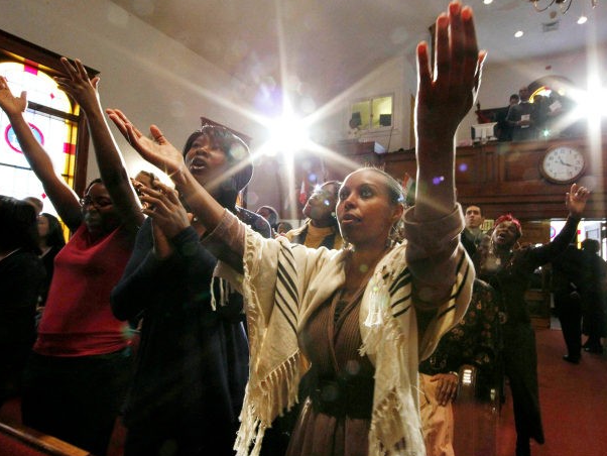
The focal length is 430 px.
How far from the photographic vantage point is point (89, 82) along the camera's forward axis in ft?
4.59

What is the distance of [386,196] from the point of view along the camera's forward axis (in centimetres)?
104

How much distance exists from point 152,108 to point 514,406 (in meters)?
5.22

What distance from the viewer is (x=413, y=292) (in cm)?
85

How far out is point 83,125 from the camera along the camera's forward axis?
4811mm

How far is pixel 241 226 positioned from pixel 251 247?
0.05 metres

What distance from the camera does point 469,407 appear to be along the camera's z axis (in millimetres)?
1698

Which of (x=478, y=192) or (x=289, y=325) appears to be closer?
(x=289, y=325)

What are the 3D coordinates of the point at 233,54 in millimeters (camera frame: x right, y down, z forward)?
(-1114, -2748, 6753)

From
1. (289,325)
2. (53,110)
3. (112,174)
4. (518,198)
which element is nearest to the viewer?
(289,325)

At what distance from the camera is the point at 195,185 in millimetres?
928

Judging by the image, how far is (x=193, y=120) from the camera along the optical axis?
6.32 meters

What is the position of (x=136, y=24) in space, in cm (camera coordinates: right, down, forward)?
(-214, -261, 545)

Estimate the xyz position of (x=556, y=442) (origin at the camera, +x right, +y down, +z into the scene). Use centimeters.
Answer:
(169, 144, 286)

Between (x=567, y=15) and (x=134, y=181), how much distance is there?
314 inches

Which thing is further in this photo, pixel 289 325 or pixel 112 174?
pixel 112 174

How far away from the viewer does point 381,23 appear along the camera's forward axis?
653 cm

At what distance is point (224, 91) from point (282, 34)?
4.40ft

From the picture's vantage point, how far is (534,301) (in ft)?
23.5

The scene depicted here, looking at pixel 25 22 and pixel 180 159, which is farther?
pixel 25 22

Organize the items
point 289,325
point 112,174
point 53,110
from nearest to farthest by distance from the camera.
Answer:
point 289,325 → point 112,174 → point 53,110

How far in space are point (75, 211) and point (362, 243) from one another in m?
1.32

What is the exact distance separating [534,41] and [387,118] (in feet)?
9.48
